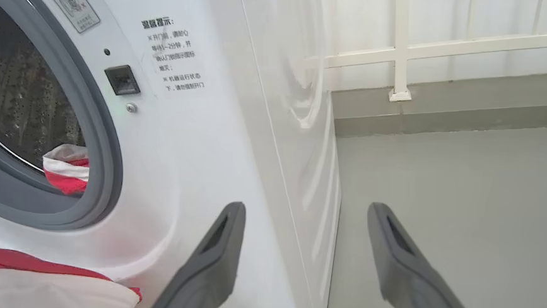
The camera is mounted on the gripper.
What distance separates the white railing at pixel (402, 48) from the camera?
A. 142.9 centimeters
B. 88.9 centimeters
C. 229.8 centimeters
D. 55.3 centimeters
B.
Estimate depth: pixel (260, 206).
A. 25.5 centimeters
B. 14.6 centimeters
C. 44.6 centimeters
A.
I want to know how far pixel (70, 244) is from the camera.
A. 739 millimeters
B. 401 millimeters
B.
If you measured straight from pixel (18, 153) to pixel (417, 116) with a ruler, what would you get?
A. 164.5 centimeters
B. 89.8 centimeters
B.
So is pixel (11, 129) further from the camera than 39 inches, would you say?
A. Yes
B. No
B.
